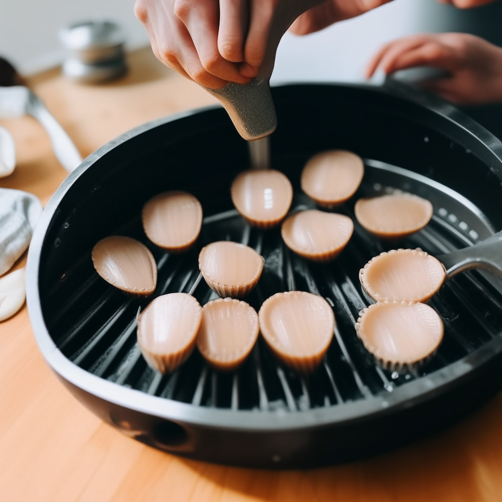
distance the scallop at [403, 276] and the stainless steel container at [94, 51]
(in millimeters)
About 362 millimeters
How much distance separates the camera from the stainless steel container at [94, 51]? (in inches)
About 25.1 inches
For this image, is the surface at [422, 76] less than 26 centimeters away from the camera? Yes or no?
No
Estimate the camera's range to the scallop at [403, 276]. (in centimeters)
About 40.9 centimeters
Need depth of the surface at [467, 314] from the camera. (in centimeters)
About 40.2 centimeters
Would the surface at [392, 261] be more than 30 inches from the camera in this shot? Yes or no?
No
